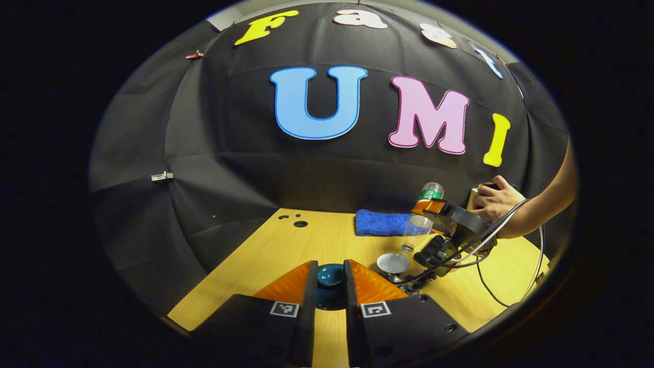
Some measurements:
the spot at pixel <417, 173> distance from lens ... 22.2 in.
straight-line distance the spot at pixel <277, 229> to the spot at pixel <440, 156> ... 27.6 in.
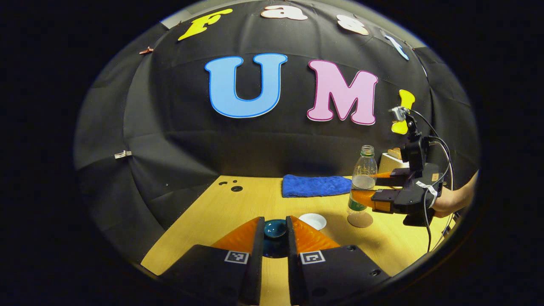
the spot at pixel <322, 150> distance from lens ... 23.3 in.
straight-line distance the spot at pixel <273, 117> to the spot at pixel <345, 160> ... 16.8 in.
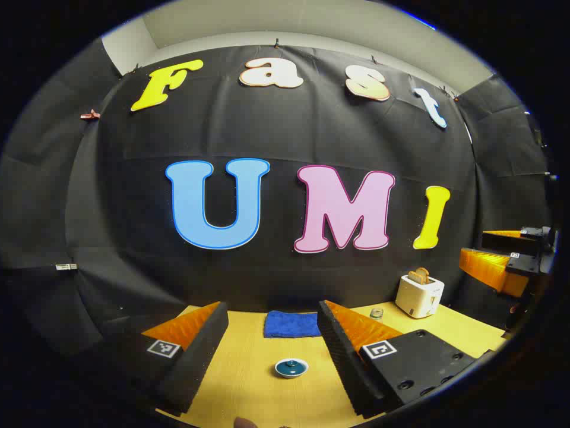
the spot at pixel <305, 157> distance from lens ... 23.3 in.
straight-line distance the spot at pixel <305, 157> to the spot at pixel <426, 170> ... 22.5 in.
